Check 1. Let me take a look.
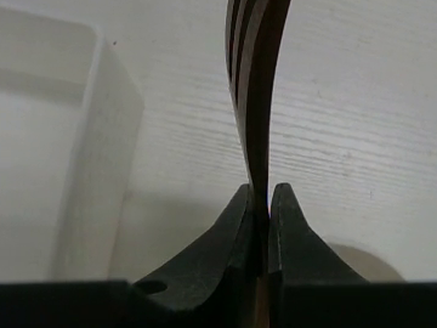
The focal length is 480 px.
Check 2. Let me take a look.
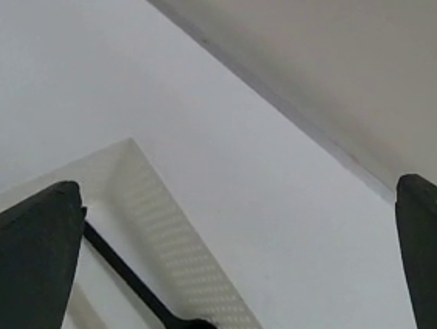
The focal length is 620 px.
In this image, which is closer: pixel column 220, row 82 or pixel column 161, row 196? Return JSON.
{"result": "pixel column 161, row 196"}

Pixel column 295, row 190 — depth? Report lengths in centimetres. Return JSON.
{"result_cm": 62.6}

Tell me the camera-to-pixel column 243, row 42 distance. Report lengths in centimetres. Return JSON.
{"result_cm": 68.7}

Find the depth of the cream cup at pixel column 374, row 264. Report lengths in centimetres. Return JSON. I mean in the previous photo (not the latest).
{"result_cm": 22.9}

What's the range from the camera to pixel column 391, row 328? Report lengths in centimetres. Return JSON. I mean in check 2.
{"result_cm": 57.8}

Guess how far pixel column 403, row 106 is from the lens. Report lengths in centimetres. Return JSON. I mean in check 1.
{"result_cm": 23.4}

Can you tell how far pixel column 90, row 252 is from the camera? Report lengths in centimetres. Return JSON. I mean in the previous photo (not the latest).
{"result_cm": 21.6}

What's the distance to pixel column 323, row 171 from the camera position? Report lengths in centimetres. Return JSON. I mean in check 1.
{"result_cm": 23.0}

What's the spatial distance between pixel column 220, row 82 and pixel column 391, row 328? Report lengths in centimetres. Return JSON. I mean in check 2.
{"result_cm": 30.4}

